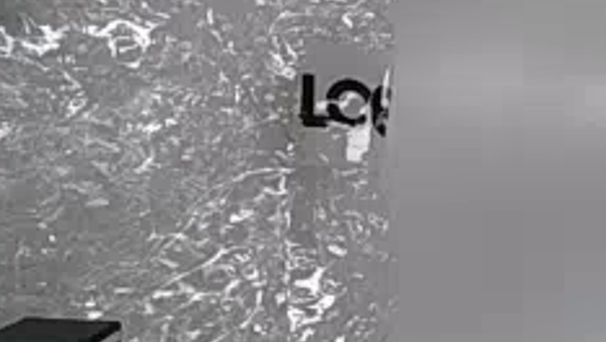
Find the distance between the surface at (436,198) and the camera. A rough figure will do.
~29 centimetres.

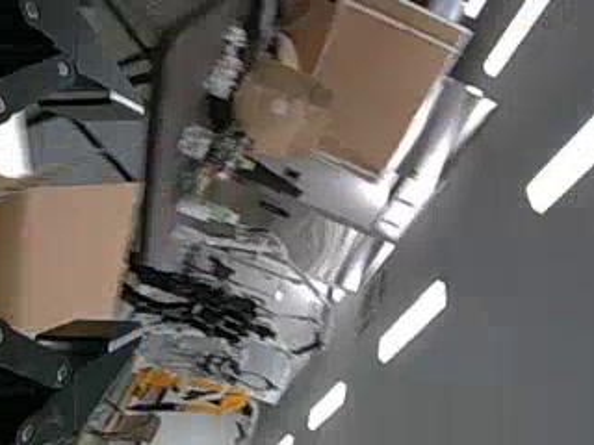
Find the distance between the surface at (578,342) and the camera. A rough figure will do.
~203 centimetres.

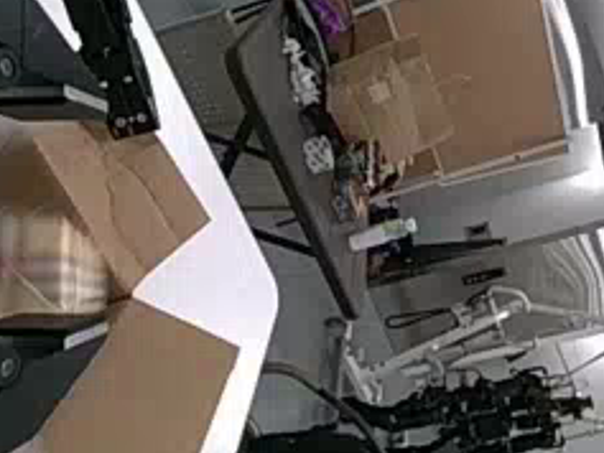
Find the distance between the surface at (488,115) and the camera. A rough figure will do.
~339 centimetres.

